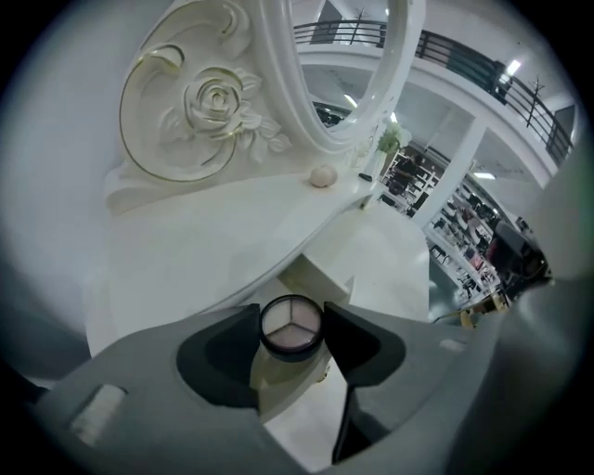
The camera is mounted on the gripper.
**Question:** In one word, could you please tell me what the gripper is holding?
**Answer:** Compact

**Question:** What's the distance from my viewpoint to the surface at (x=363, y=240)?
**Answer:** ~33.7 centimeters

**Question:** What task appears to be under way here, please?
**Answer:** Moving a makeup compact at a vanity

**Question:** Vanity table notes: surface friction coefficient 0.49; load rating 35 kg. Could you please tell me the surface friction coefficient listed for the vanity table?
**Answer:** The vanity table's listed surface friction coefficient is 0.49.

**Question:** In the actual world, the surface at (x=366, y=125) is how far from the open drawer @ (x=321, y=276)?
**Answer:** ~45.9 centimeters

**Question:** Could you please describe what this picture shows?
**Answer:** A gripper holds a round, dark-rimmed compact with three pale sections in front of a white vanity table with a carved rose and an oval mirror, inside a large space with a railed upper level.

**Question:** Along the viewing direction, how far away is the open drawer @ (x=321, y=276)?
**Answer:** ~13.8 centimeters

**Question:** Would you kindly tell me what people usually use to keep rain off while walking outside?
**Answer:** An umbrella

